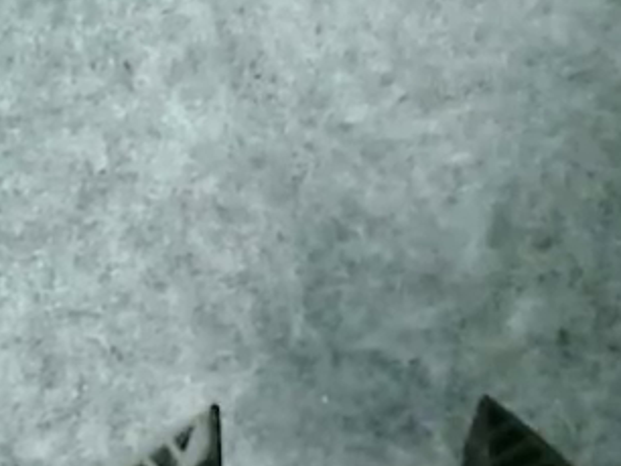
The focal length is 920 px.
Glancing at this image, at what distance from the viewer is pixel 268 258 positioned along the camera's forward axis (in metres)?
0.123

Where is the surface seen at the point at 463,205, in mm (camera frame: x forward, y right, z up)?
(118, 19, 3)

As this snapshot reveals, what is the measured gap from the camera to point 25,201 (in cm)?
13.2

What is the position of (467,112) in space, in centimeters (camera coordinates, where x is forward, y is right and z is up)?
(11.8, 2.0, 1.5)

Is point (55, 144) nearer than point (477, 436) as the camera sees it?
No

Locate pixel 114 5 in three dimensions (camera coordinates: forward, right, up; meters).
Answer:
(0.130, -0.027, 0.031)

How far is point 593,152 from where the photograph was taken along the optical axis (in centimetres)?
11.5

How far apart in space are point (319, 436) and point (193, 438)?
1.8cm

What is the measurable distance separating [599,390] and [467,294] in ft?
0.065

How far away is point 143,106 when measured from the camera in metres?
0.129

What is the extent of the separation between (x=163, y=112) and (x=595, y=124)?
5.6 centimetres

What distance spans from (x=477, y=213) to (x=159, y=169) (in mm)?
43

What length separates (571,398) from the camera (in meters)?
0.114

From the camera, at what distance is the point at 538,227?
11.6 cm

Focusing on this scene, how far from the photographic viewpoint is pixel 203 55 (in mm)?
127

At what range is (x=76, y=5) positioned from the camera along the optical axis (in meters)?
0.132

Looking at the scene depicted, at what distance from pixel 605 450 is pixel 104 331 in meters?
0.068

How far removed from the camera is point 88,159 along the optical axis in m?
0.130

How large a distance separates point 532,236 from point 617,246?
0.010 metres
